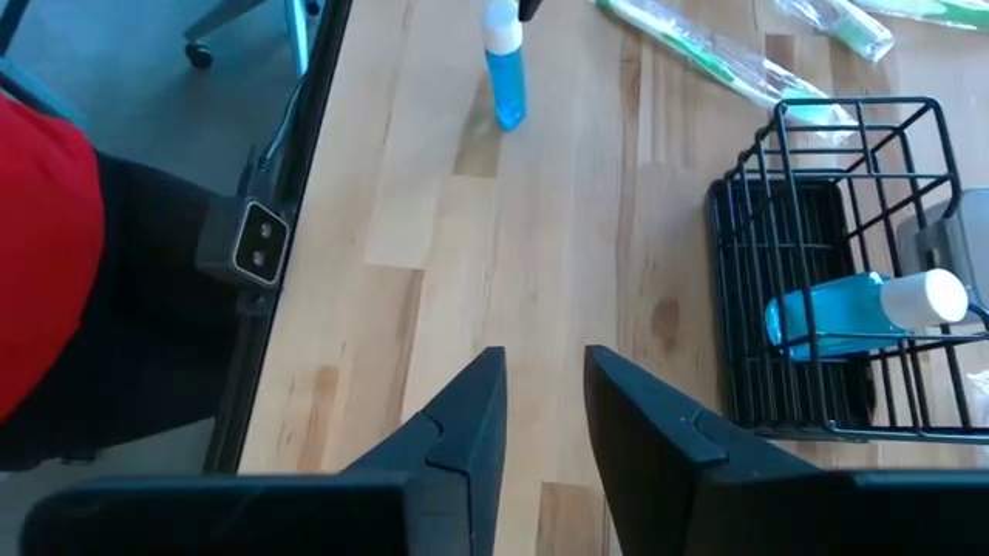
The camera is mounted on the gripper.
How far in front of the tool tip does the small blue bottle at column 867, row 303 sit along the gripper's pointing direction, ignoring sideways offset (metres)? 0.116 metres
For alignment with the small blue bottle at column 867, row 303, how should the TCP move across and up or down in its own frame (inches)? 6.2 inches to the right and 1.5 inches down
